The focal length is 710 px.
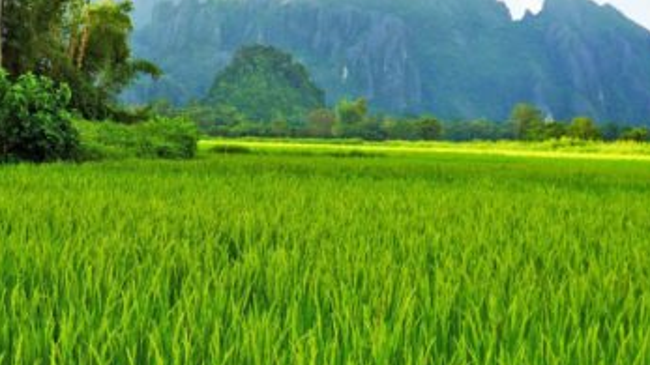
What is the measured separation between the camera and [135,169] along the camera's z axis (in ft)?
30.2

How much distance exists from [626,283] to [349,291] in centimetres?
111

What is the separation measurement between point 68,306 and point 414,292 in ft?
3.22

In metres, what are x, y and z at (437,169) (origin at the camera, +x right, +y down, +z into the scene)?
(2.00, -0.27, 13.53)

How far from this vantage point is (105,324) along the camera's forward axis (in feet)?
4.88

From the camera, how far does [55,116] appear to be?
1262cm

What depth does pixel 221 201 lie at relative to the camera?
5044mm

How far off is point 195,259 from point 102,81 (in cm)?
3356

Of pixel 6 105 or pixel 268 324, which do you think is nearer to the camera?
pixel 268 324

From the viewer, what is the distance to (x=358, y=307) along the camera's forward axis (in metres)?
1.99

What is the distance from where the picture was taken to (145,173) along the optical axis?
323 inches

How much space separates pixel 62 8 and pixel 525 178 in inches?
1021

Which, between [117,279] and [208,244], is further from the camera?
[208,244]

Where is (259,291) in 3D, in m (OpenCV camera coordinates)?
(-0.22, 0.35, 2.30)

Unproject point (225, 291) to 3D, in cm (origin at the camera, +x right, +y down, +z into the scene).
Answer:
(-31, 32, 213)

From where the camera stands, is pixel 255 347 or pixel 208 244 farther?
pixel 208 244

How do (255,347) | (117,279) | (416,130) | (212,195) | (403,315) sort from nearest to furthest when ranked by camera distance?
(255,347), (403,315), (117,279), (212,195), (416,130)

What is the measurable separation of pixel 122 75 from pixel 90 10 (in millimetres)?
3719

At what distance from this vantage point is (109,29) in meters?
34.2

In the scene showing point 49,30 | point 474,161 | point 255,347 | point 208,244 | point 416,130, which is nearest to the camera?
point 255,347

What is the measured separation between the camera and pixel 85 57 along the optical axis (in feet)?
112

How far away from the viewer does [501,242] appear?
3612mm

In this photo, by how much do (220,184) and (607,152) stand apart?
38.7m
